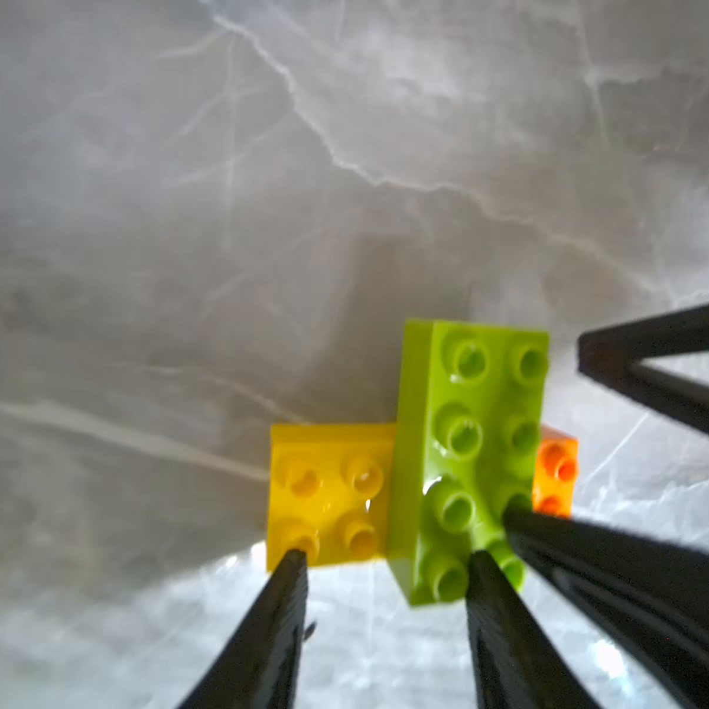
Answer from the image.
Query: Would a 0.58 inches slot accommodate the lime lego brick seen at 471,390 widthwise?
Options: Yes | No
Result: No
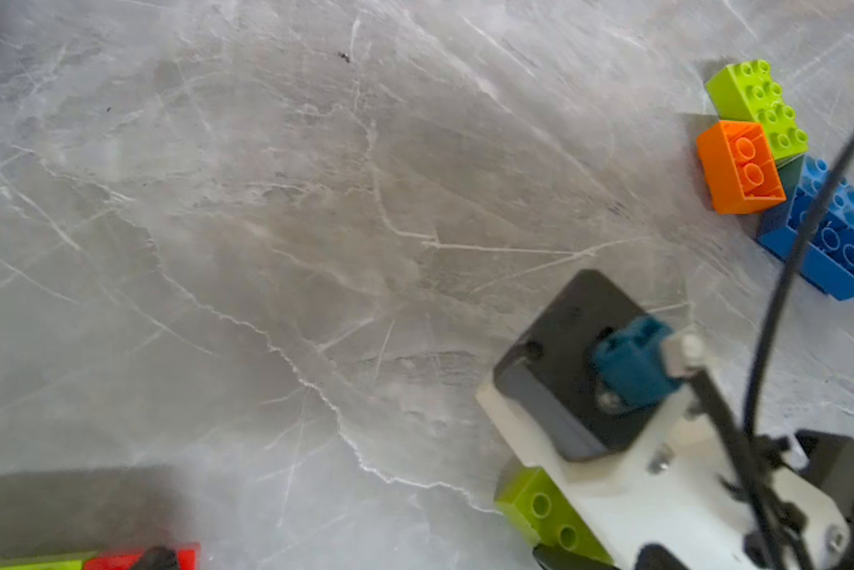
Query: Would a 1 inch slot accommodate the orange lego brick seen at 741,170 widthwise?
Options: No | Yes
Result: No
